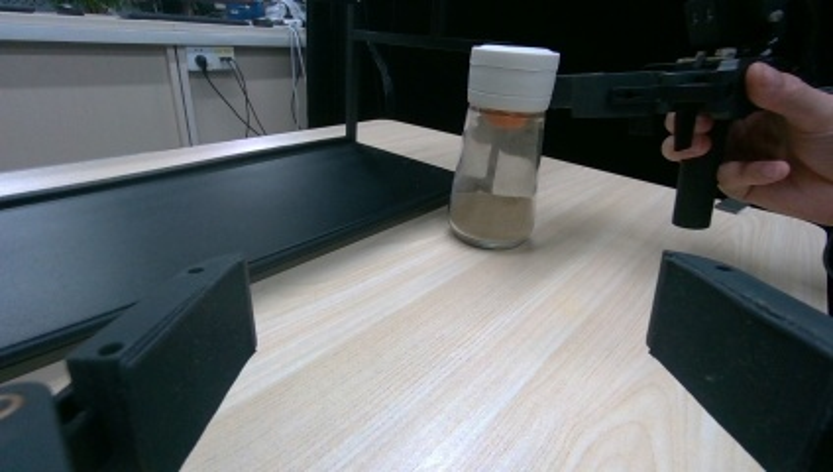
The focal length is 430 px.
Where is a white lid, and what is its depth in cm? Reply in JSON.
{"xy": [513, 71], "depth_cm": 25.9}
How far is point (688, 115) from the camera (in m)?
0.279
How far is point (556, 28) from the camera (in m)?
1.073
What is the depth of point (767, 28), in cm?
28.0
